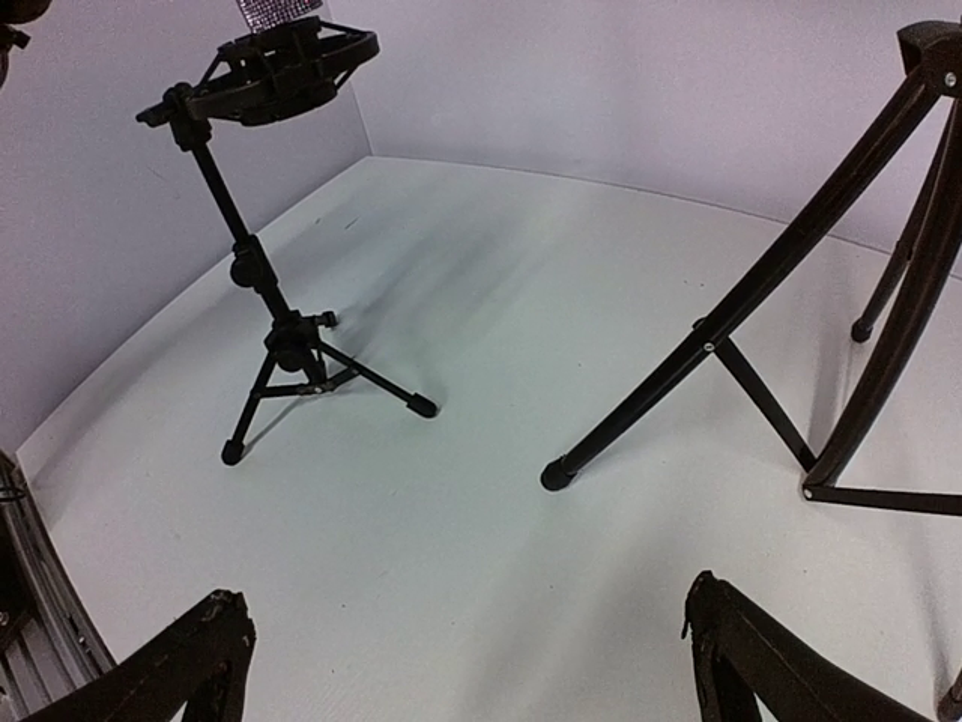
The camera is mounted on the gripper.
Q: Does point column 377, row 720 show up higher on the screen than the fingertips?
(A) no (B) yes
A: A
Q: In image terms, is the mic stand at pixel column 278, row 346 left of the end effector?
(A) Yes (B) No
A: A
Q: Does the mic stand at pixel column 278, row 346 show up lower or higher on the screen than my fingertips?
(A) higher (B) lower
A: A
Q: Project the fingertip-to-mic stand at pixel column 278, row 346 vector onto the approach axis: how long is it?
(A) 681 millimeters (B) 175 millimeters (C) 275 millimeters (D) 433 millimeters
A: C
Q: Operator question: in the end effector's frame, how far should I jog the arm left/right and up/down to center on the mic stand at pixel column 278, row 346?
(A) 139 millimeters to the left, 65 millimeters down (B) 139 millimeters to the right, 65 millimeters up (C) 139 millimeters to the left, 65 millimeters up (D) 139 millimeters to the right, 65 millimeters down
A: A
